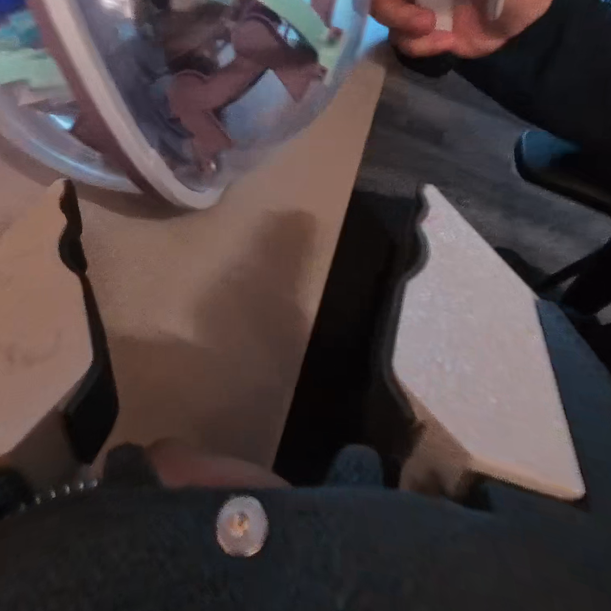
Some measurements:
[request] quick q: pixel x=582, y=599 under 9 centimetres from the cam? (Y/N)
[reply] Y
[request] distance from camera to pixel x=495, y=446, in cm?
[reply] 7.1 centimetres
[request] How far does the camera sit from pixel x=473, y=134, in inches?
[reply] 62.3 inches
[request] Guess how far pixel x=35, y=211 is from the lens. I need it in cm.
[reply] 10.0 centimetres
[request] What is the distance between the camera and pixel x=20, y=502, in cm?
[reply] 6.3 centimetres
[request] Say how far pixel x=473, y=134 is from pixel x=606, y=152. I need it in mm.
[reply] 1356 millimetres
